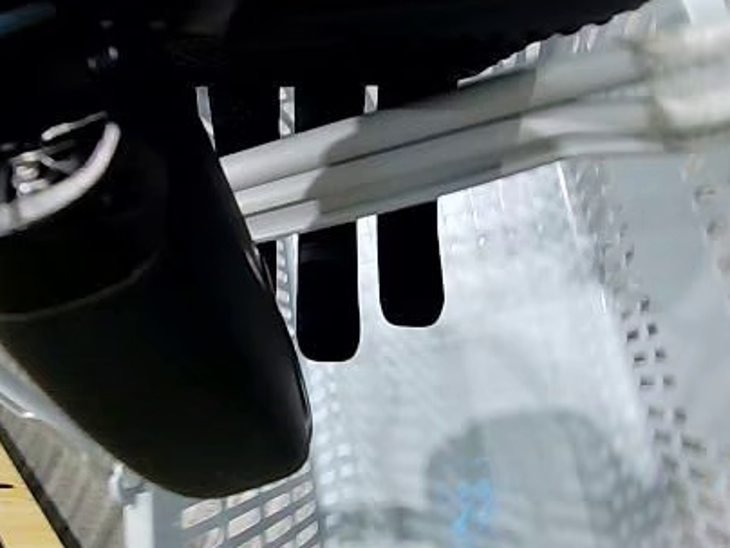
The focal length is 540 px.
Between the spot at pixel (470,167) and the spot at pixel (644,519), which is at greater depth? the spot at pixel (644,519)
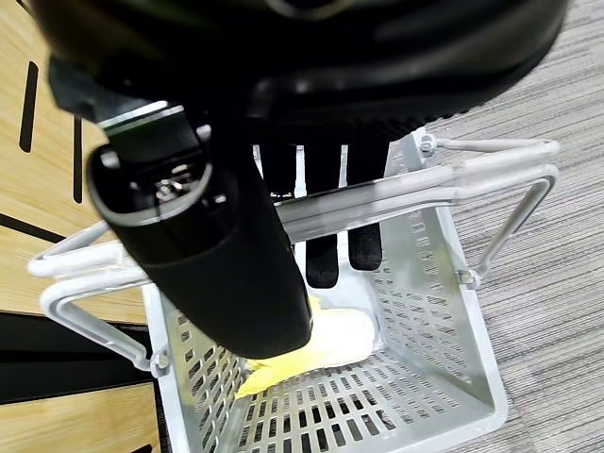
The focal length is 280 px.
Between the spot at pixel (194,274) and the spot at pixel (382,206), which is at greater depth? the spot at pixel (382,206)
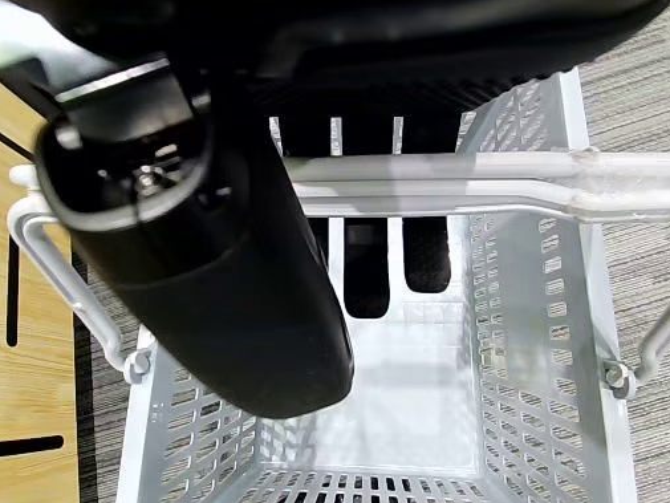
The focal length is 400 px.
Between the spot at pixel (90,124) and the spot at pixel (479,361), which is at greater depth? the spot at pixel (479,361)
